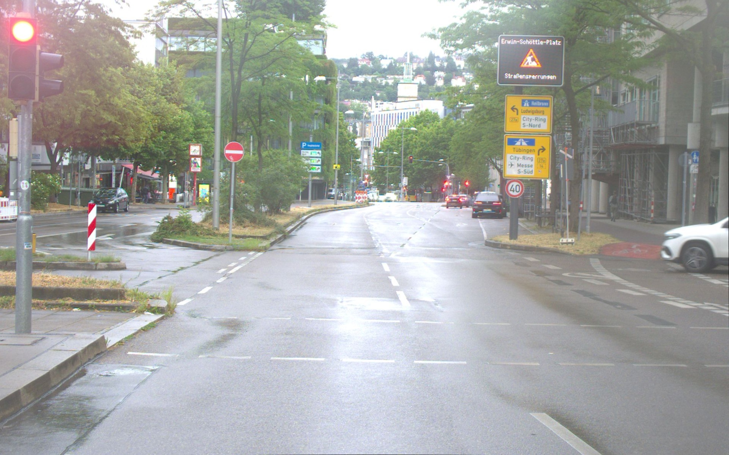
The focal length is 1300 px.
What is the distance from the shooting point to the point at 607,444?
8243 mm

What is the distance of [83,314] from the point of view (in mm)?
15993

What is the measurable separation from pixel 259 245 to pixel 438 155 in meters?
7.63

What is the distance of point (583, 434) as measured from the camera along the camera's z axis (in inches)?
345

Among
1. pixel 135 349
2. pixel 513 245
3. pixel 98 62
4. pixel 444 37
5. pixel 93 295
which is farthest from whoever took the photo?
pixel 98 62

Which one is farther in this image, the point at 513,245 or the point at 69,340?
the point at 513,245

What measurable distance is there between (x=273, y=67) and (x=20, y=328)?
4297 centimetres

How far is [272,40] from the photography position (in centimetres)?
5081

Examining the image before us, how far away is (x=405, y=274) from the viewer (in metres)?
26.5

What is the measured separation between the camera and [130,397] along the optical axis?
9.96 meters

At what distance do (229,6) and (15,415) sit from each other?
36.5 meters

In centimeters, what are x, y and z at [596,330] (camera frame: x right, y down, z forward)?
(281, 128, 1557)

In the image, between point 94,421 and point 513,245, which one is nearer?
point 94,421

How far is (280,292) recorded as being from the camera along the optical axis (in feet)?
69.1

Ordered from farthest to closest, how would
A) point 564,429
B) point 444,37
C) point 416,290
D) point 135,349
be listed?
point 444,37 → point 416,290 → point 135,349 → point 564,429

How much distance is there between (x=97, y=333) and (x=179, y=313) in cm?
281

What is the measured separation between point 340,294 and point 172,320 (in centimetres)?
547

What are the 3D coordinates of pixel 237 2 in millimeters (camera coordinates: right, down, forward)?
(-4447, -7866, 46632)

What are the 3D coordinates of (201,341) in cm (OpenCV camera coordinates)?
(-169, 124, 1374)

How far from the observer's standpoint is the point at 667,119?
222ft

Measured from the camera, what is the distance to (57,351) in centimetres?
1139

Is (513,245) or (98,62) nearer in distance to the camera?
(513,245)

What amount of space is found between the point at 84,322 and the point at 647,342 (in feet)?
21.2
